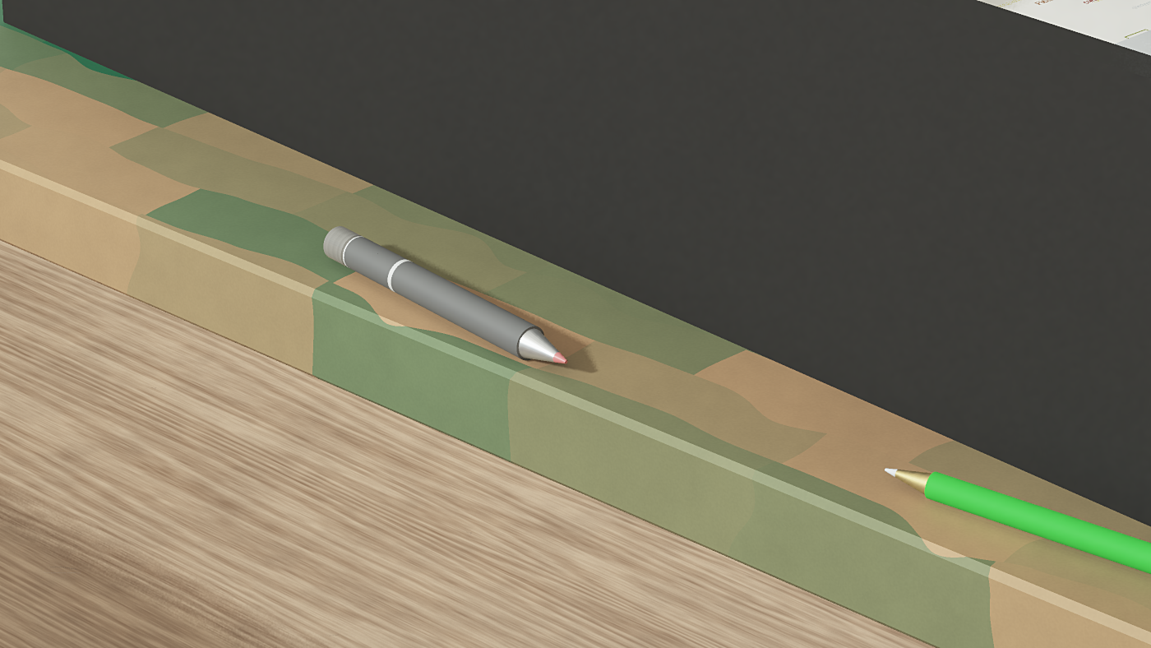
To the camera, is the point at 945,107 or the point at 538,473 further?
the point at 538,473

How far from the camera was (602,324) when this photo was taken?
2.963 feet

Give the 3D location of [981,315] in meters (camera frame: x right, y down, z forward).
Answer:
(0.108, -0.002, 0.818)

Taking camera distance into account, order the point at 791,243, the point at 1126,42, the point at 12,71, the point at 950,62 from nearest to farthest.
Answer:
1. the point at 950,62
2. the point at 791,243
3. the point at 1126,42
4. the point at 12,71

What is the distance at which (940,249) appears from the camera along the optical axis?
32.35 inches

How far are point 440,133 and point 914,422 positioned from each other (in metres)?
0.20

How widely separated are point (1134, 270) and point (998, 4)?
0.34m

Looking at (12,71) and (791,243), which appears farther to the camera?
(12,71)

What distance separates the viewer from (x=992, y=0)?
3.621 ft

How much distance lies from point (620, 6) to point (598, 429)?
12.5cm

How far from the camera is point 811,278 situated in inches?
33.90

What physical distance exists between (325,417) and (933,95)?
6.234 ft

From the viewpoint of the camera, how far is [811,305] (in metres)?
0.86

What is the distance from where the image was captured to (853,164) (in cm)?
83.6

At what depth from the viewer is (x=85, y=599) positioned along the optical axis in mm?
2391

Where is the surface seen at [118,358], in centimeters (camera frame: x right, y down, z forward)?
(-41.3, 3.1, 277.7)

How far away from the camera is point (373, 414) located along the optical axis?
8.803 feet

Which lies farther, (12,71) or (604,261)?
(12,71)

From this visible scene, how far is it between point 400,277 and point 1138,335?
236 mm

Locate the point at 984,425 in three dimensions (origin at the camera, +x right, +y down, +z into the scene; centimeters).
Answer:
(11.0, 2.7, 82.9)

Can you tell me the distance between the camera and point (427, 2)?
0.95 meters

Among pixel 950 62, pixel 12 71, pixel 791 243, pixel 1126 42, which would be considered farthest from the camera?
pixel 12 71

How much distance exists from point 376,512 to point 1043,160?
1.77m
